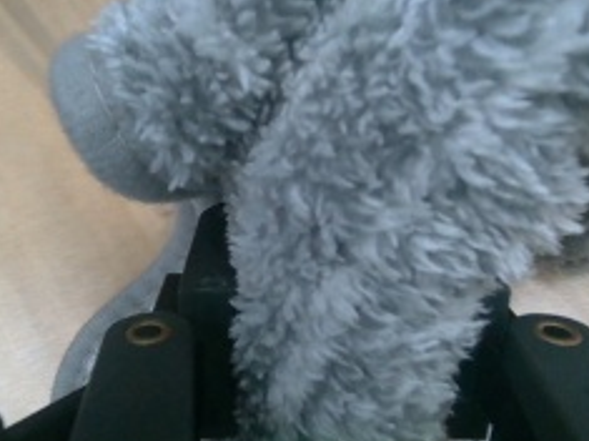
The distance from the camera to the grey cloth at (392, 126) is 6.2cm.
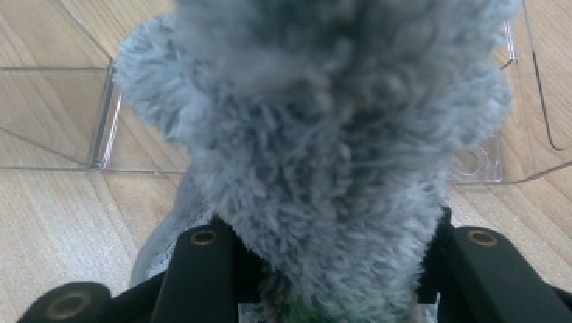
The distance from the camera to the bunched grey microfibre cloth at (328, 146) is 6.4cm.
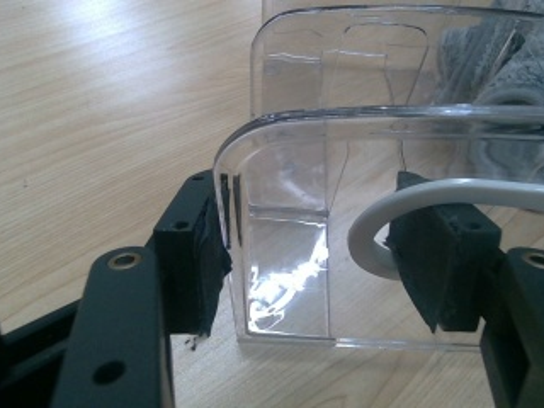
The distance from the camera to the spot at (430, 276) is 8.5cm.
